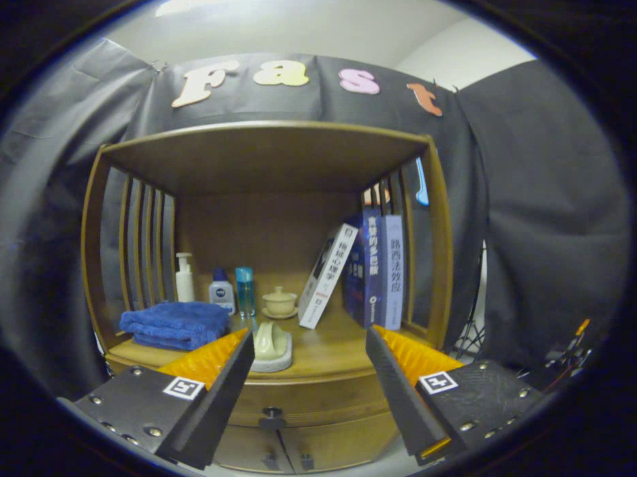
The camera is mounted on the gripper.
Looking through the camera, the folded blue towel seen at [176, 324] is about 10.6 in away.
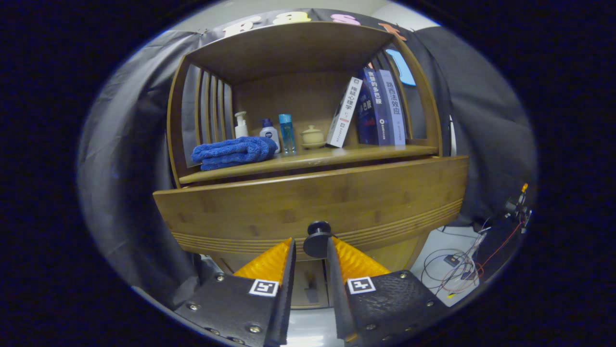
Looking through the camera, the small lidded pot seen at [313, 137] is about 18.4 in away.
